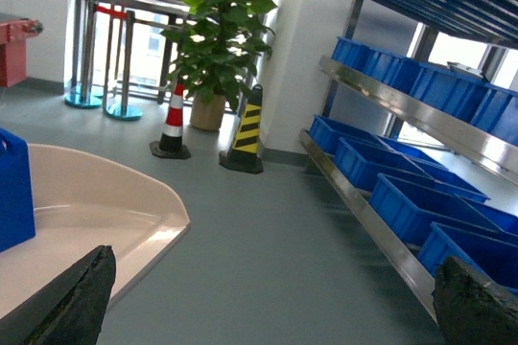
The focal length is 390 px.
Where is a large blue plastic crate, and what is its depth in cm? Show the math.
Location: (454, 93)
Endpoints: (440, 109), (455, 73)
Apparent span = √((455 - 440)² + (109 - 73)²) = 39 px
Real span ≈ 15.2 cm
Distance = focal length · real span / apparent span = 390 · 15.2 / 39 = 152.0 cm
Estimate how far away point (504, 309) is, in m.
0.075
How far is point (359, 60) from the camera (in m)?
2.256
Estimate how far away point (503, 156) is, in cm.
120.2
